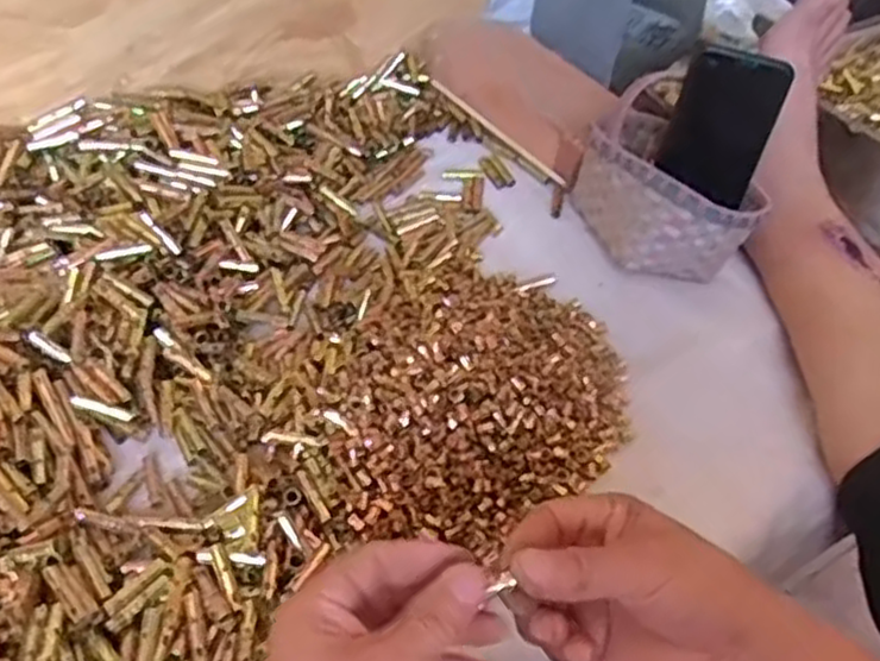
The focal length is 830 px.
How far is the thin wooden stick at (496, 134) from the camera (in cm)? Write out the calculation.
Edge pixels: (430, 81), (563, 186)
Physical size ~ 16.3 cm
Size in the image = sqrt((563 - 430)**2 + (186 - 81)**2) = 169 px
Depth = focal length * physical size / size in the image = 830 * 16.3 / 169 = 80.1 cm
